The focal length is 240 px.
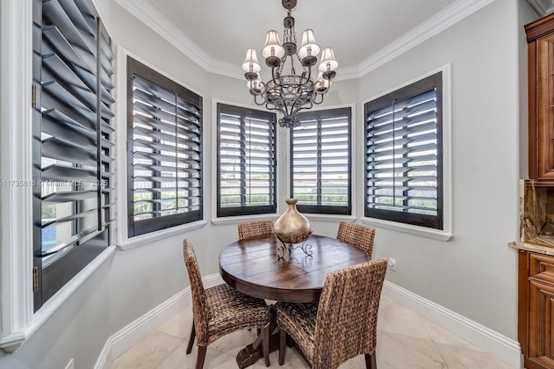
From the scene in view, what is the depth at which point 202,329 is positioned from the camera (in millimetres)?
1469

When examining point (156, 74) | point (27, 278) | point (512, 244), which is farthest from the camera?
point (156, 74)

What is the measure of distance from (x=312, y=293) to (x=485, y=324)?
165 cm

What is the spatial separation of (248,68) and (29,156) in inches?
55.9

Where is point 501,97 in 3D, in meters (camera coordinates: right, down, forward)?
(1.71, -0.66, 1.79)

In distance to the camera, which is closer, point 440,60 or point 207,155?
point 440,60

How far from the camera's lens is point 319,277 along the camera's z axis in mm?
1491

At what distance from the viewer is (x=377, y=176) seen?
112 inches

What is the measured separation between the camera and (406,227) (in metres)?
2.48

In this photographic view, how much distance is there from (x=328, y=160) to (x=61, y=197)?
2748 mm

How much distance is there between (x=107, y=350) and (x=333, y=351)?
1592 millimetres

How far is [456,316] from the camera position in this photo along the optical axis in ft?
6.83

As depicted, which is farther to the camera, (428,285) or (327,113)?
(327,113)

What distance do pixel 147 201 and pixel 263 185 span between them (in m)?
1.54

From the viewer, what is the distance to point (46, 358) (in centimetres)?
101

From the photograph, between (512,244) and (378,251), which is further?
(378,251)

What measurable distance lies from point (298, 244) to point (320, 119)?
1808mm

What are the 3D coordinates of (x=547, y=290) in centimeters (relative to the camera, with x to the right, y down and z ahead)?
(180, 70, 157)

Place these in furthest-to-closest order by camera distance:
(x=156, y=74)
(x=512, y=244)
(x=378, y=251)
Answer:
(x=378, y=251), (x=156, y=74), (x=512, y=244)

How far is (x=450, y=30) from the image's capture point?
213 cm

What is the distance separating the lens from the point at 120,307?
185cm

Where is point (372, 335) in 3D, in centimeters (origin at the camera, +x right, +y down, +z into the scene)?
(58, 91, 143)

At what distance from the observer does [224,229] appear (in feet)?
9.91
